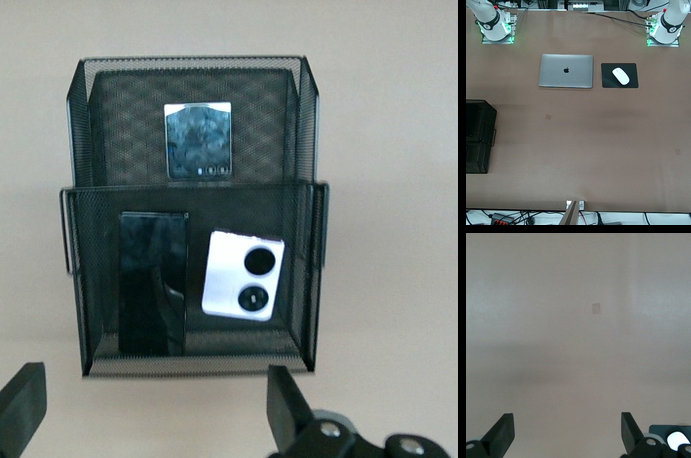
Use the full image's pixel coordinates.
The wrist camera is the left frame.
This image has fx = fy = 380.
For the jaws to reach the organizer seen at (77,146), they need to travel 9.8 cm to the left, 12.5 cm up and 24.3 cm forward.
